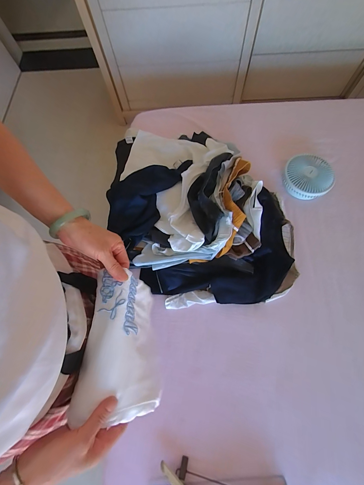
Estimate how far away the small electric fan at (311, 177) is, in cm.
89.7
